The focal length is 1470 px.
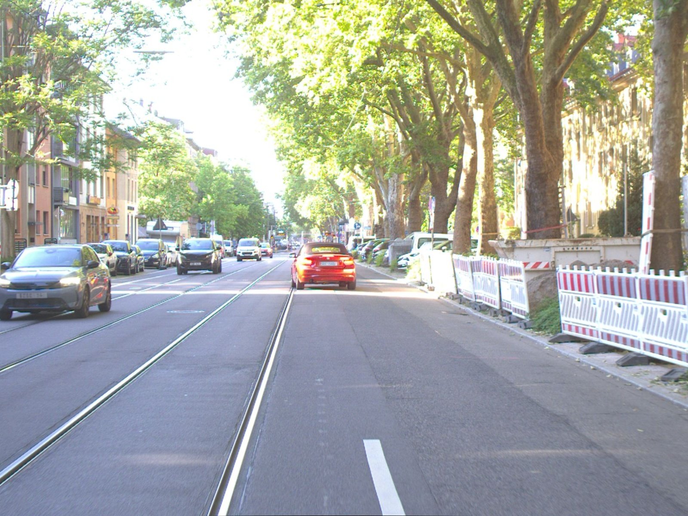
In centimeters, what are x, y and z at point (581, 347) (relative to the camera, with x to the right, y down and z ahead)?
(340, 127, 2112)

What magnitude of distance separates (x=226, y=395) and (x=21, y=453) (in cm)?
425

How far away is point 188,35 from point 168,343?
43.0m

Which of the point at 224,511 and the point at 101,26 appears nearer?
the point at 224,511

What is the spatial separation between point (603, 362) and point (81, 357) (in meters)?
6.63

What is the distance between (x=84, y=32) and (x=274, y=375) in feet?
148

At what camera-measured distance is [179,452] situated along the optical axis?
411 inches

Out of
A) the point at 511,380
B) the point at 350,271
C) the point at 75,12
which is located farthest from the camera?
the point at 75,12

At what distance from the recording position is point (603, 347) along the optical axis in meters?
19.8

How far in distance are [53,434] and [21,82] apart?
5613 cm

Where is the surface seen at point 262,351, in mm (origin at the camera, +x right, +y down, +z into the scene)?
(-1100, 1257, 19860)

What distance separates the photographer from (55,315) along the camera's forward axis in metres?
28.5

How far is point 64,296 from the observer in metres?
27.7

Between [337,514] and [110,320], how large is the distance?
19.9 meters

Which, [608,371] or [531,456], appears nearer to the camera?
[531,456]

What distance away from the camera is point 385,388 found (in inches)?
597

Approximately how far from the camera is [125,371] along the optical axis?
16796mm

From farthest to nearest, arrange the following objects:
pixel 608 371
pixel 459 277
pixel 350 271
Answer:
pixel 350 271
pixel 459 277
pixel 608 371

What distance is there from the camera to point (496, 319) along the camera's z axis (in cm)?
2932

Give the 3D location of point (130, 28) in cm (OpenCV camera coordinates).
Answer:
(-1002, -1069, 6882)

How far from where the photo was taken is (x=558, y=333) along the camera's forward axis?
77.9 ft

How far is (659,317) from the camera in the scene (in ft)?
56.8

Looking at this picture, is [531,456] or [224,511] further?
[531,456]
